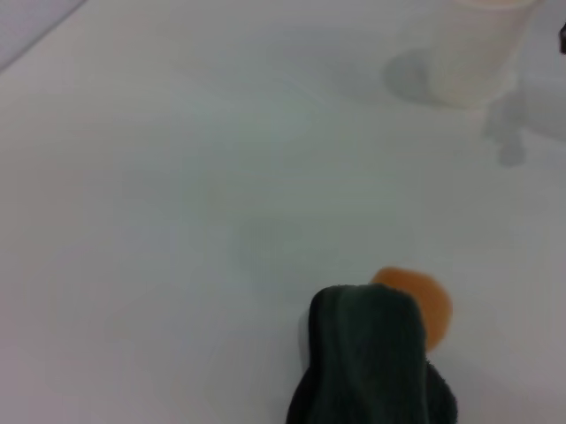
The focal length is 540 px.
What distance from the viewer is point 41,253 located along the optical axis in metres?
0.310

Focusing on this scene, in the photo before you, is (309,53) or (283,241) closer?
(283,241)

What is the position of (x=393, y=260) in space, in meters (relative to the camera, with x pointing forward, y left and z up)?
(0.301, -0.065, -0.026)

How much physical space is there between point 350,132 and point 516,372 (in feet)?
0.608

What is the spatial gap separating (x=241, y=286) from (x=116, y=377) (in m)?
0.077

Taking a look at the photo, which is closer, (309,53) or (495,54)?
(495,54)

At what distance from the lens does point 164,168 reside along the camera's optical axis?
35.3 cm

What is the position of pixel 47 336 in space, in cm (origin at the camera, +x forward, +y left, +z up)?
(27.5, 11.6, -6.2)

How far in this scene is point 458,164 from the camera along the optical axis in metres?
0.349

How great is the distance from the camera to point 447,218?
0.320 meters

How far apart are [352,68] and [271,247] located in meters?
0.185

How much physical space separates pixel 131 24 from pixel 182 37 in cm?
5.2

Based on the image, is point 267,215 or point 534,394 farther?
point 267,215

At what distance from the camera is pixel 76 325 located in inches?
10.98

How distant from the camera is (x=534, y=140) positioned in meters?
0.362

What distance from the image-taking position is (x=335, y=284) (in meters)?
0.291

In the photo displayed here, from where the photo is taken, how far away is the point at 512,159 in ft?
1.151

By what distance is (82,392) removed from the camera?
10.07 inches

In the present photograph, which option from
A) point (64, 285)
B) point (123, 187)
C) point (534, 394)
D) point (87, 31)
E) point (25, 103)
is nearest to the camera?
point (534, 394)

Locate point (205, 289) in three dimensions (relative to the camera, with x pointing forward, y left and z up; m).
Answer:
(0.291, 0.039, -0.041)

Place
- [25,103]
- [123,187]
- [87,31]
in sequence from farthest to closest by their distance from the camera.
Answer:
[87,31], [25,103], [123,187]

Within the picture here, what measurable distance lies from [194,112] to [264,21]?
13.2 cm

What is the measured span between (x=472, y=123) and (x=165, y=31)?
0.862 feet
